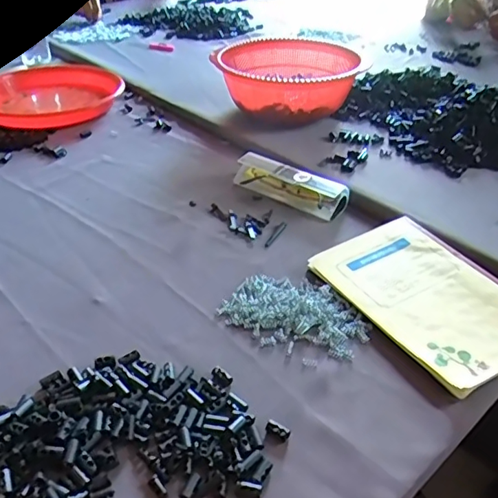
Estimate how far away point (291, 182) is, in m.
0.665
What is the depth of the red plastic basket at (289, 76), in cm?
86.7
